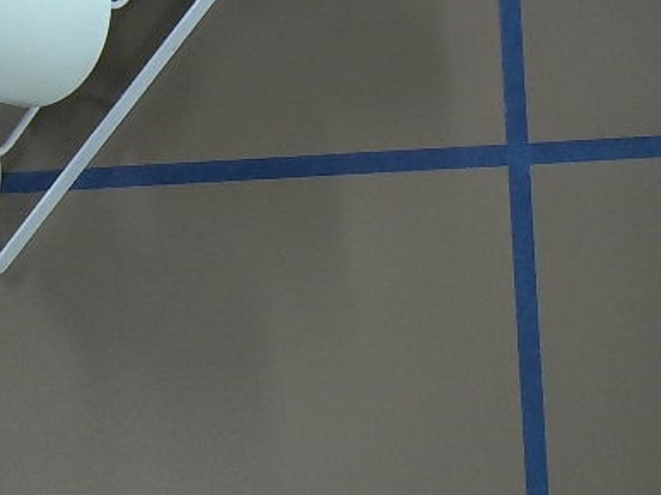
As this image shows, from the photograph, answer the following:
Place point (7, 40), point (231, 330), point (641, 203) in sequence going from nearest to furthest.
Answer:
point (7, 40)
point (641, 203)
point (231, 330)

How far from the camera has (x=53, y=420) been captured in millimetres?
390

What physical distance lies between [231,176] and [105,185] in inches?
2.37

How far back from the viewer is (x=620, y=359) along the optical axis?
35.1 centimetres

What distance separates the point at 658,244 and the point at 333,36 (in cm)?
17.6

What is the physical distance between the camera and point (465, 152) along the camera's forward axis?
35.8cm

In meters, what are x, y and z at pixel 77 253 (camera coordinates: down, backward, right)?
(0.002, -0.385, -0.118)

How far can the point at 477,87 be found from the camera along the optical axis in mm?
356

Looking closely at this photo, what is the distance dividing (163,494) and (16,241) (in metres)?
0.136

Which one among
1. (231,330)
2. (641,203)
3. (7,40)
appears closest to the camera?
(7,40)

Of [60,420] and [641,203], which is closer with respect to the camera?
[641,203]

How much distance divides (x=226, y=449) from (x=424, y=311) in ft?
0.366

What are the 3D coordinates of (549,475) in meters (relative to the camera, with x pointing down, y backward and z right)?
(0.103, -0.357, 0.098)

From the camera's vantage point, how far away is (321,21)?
0.365 m

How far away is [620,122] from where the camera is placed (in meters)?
0.347

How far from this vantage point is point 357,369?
368mm

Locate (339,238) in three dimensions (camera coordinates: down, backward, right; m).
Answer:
(-0.004, -0.367, 0.004)

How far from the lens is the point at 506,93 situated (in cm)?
35.4

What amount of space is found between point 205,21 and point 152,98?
0.144ft

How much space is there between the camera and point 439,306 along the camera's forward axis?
362mm

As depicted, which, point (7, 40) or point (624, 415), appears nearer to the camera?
point (7, 40)

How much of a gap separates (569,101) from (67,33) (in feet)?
0.695

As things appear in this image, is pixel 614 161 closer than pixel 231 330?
Yes
